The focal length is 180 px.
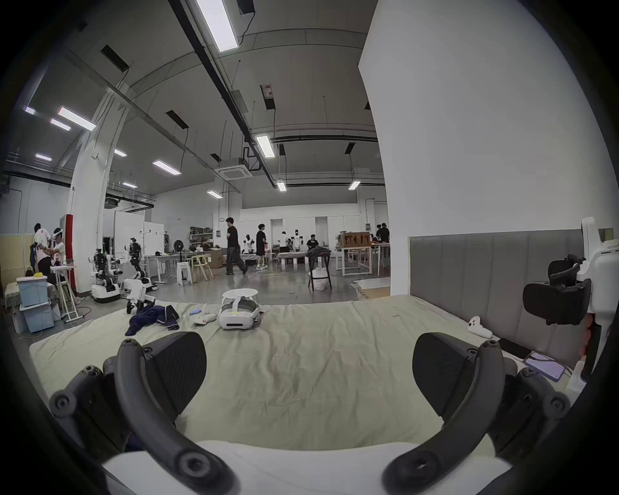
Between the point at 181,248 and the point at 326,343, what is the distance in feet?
17.187

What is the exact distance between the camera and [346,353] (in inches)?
20.96

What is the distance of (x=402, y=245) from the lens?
133.3cm

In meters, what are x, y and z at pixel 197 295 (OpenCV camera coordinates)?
(-2.049, 0.863, 2.880)

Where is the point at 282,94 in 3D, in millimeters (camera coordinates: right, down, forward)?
(-826, -4611, 4215)

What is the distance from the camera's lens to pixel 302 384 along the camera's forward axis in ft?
1.285

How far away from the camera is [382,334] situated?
0.624m

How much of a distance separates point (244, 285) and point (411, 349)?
3.935 meters

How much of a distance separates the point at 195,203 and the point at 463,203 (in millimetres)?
9383

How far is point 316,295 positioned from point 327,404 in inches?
106.69

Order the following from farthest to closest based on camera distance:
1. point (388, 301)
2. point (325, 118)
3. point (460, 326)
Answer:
point (325, 118), point (388, 301), point (460, 326)

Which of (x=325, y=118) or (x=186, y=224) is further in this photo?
(x=186, y=224)

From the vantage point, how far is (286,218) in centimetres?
757.5

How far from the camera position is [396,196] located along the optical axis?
1.379 meters

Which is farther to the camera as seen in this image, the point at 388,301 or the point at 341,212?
the point at 341,212

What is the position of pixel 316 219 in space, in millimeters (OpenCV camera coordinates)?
(268, -1191, 7664)

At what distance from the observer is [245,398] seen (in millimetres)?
328

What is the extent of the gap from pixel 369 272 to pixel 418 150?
3791mm

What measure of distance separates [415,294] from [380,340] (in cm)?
60.1

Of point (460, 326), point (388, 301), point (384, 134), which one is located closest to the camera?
point (460, 326)

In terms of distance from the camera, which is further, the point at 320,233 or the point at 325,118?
the point at 320,233

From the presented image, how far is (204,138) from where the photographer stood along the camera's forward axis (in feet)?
17.823

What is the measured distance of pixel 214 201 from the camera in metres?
7.583
